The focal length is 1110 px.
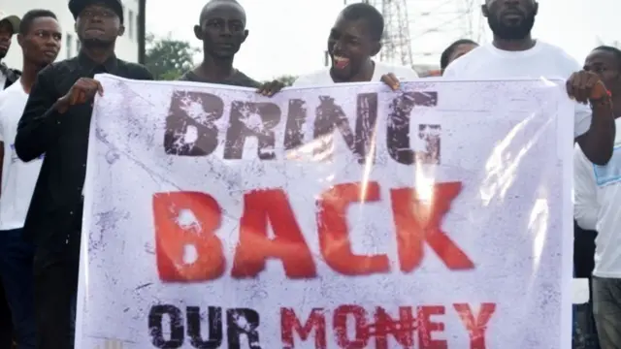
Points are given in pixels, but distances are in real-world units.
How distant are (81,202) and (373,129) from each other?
1219 millimetres

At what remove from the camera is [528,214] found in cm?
422

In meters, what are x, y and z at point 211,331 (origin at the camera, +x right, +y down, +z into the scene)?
(-0.38, 0.60, 4.22)

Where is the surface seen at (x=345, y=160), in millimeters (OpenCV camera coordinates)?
(139, -55, 4367)

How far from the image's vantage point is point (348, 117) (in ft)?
14.6

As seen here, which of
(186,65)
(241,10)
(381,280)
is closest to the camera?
(381,280)

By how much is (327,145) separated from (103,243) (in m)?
0.96

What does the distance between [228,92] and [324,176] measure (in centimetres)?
56

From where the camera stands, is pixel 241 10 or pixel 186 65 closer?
pixel 241 10

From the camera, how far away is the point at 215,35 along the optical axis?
4926mm

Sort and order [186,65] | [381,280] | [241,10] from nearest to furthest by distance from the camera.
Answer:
[381,280], [241,10], [186,65]

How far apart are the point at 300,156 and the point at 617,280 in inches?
78.4

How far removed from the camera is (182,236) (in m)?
4.34

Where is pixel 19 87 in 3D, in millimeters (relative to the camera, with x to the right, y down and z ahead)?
(-1502, -449, 5734)

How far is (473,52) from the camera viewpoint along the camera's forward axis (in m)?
4.88

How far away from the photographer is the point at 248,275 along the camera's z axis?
4.27 metres

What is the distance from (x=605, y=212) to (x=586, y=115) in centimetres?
124

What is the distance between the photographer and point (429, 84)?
4.40 m

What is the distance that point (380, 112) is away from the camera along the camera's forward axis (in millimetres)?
4422

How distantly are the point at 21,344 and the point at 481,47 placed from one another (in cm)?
259

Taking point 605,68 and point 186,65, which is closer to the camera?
point 605,68

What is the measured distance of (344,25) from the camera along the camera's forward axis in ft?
16.3

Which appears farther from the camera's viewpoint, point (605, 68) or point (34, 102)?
point (605, 68)
